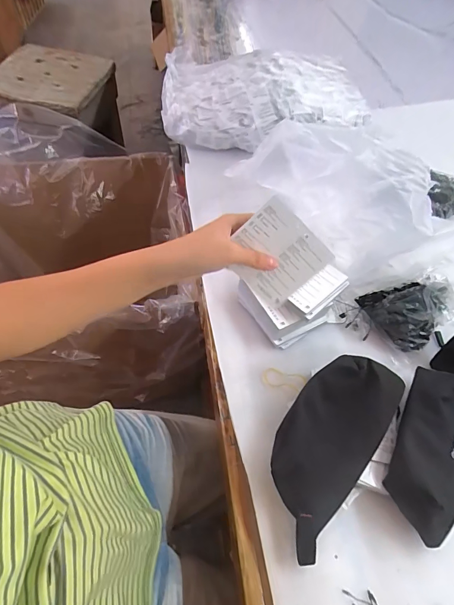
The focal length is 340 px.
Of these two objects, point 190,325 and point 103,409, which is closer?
point 103,409

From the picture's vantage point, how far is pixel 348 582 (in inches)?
13.42

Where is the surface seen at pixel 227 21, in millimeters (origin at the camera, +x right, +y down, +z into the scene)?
(3, -815, 996)

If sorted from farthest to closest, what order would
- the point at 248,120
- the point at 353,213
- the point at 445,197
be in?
1. the point at 248,120
2. the point at 445,197
3. the point at 353,213

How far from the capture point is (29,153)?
2.739 feet

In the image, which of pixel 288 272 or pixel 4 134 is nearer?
pixel 288 272

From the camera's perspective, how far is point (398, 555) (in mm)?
360

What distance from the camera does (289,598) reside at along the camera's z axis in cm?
33.0

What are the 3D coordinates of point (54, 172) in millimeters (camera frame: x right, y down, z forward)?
(-429, -324, 854)

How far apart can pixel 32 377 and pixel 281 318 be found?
2.023 feet

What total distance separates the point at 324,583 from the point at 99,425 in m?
0.287

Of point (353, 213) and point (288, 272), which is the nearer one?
point (288, 272)

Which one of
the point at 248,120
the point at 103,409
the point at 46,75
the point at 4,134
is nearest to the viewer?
the point at 103,409

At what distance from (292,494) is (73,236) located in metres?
0.865

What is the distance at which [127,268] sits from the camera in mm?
353

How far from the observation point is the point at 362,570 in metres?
0.348

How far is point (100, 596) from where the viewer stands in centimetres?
29.5

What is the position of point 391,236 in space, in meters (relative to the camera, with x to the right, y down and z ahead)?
(0.210, -0.084, 0.438)

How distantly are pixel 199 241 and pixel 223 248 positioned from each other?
28 mm

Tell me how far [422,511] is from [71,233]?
0.951 meters

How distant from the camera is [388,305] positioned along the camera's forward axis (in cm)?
46.1

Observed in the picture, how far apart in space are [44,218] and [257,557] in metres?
0.886

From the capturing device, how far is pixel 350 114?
2.125ft
